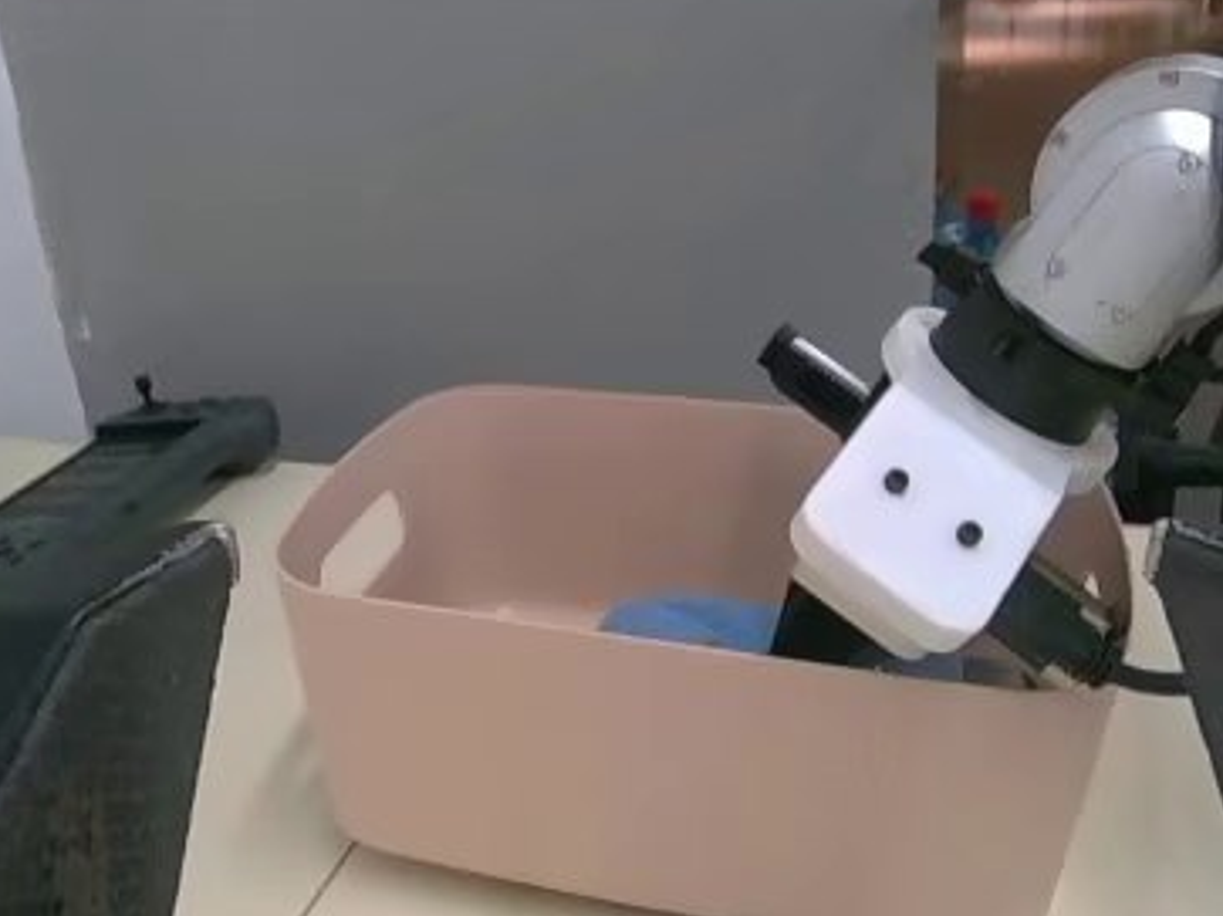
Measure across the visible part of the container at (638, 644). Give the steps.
Actual span ≈ 22.6 cm
Opposite edges: (280, 580), (1101, 727)
Span in the image = √((1101 - 280)² + (727 - 580)²) = 834 px
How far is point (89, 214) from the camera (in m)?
0.84
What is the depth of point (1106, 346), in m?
0.31
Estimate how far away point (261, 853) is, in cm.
45.8
